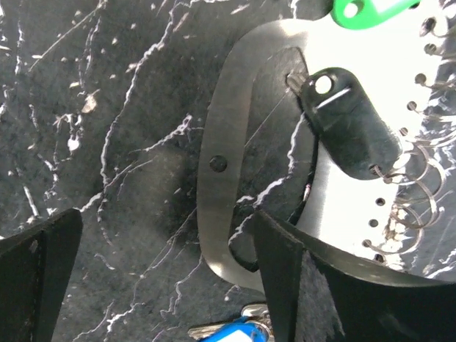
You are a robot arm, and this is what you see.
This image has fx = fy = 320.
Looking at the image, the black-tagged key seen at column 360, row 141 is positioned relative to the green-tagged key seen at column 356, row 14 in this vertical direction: down.
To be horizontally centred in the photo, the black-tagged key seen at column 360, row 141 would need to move left.
